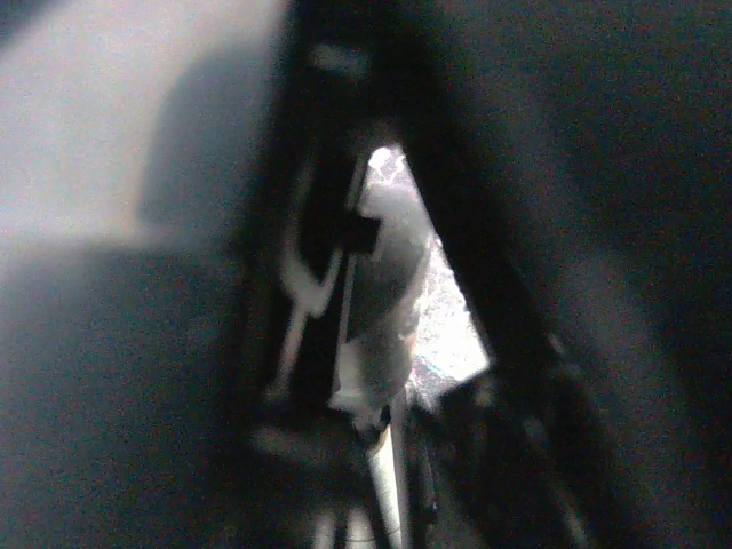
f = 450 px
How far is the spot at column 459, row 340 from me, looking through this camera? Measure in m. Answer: about 0.297 meters
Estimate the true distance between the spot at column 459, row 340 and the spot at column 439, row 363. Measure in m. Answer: about 0.020 meters
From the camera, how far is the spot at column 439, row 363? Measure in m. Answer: about 0.292 meters
